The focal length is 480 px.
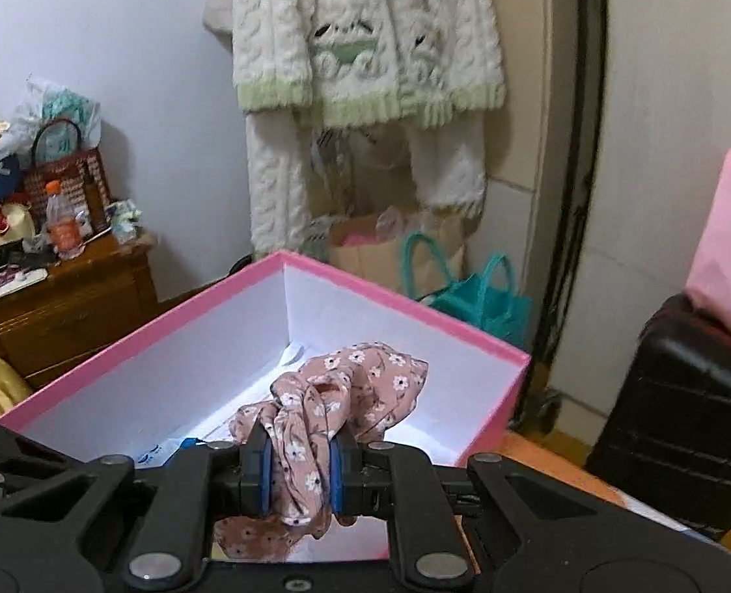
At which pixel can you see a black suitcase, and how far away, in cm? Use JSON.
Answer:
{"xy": [696, 420], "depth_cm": 63.8}

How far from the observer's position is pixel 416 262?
41.96 inches

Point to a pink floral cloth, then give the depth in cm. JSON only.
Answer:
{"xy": [325, 407], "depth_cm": 13.0}

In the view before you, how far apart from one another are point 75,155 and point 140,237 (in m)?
0.312

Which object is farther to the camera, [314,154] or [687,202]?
[314,154]

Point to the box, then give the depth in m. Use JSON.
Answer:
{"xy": [494, 381], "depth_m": 0.287}

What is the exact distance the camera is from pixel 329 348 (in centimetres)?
38.4

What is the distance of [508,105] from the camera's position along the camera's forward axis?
3.366 ft

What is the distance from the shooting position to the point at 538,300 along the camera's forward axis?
1.235 m

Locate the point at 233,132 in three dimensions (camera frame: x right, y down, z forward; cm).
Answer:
(-38.6, -50.1, 136.7)

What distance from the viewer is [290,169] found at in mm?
878

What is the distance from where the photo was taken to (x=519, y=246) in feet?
3.860

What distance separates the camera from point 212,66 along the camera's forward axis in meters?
1.234

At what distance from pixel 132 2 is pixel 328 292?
3.788ft

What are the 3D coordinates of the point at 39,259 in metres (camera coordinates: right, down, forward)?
(-0.689, -0.087, 0.863)

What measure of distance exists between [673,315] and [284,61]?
2.507ft

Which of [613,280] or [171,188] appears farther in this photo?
[171,188]

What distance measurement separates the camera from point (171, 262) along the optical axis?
4.665ft

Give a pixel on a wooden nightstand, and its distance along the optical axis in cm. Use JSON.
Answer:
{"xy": [71, 303], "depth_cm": 89.1}

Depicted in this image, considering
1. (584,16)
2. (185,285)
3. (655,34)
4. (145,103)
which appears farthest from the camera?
(185,285)

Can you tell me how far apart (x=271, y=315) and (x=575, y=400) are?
3.092ft
